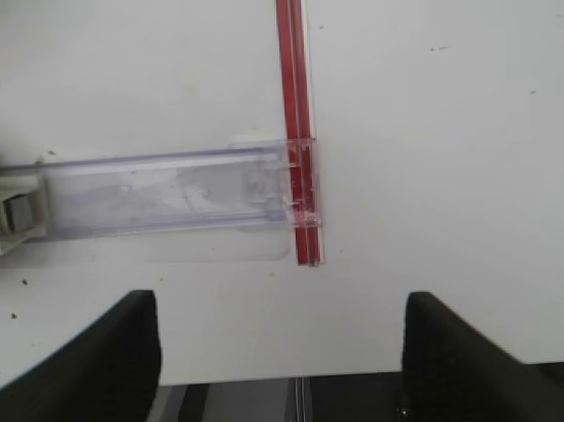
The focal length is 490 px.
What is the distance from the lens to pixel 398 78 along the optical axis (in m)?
0.20

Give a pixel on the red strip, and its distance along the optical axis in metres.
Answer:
(296, 107), 0.205 metres

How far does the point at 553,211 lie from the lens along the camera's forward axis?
218 mm

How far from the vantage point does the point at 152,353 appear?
115 millimetres

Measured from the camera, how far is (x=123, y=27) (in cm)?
19.9

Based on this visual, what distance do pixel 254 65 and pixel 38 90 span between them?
9.0cm

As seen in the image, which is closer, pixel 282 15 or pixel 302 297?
pixel 282 15

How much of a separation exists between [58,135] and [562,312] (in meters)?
0.24

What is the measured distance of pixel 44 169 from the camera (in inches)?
8.41

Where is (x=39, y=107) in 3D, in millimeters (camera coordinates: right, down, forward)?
(-101, -44, 207)

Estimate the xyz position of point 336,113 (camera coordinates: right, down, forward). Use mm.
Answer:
(23, -41, 207)

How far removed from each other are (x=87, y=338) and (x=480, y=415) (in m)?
0.07

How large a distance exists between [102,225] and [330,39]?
0.13m

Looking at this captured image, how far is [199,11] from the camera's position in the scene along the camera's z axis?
197 millimetres

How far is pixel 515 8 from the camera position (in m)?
0.20

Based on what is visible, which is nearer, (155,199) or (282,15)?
(282,15)

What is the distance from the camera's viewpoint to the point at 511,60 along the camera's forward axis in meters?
0.20
